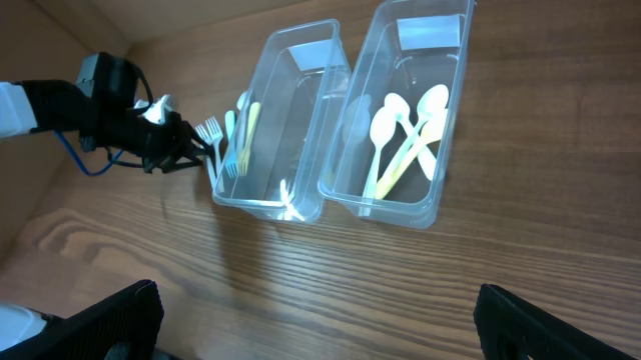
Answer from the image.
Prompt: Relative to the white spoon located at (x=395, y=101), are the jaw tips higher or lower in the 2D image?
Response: lower

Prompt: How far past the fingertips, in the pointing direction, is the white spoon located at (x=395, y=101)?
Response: roughly 42.2 cm

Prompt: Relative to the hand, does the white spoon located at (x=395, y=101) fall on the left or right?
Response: right

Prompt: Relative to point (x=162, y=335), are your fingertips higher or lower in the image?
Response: higher

